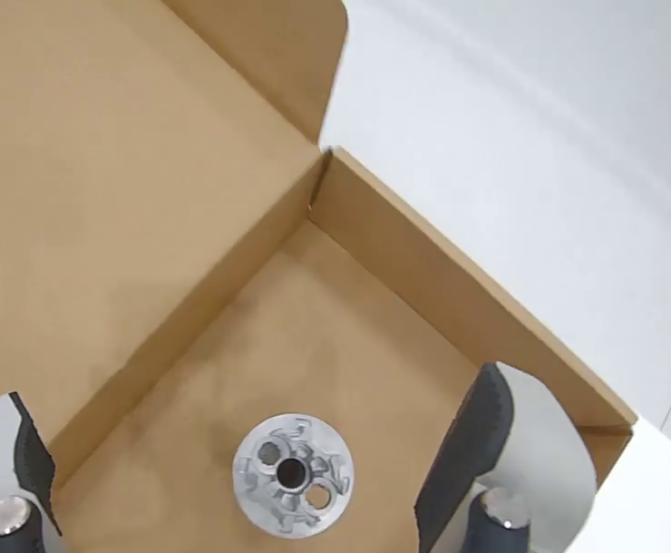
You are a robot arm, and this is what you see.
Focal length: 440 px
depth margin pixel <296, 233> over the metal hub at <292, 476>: 0.086 meters
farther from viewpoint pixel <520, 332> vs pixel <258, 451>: pixel <520, 332>
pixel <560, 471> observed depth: 0.081 meters
